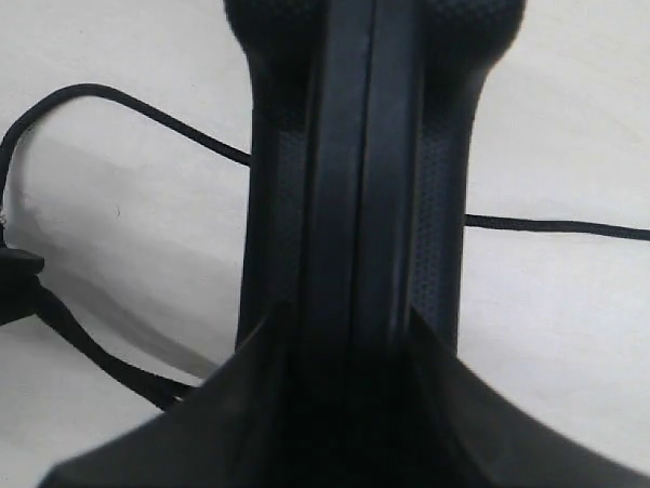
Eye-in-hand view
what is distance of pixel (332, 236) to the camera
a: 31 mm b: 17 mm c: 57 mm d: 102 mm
d
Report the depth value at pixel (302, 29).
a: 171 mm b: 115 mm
b
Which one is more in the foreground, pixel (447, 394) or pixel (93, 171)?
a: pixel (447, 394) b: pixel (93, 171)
a
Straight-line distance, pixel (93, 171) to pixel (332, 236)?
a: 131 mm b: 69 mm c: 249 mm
c
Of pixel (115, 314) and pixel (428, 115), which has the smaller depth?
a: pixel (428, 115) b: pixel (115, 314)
a
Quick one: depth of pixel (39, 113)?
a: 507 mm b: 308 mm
b
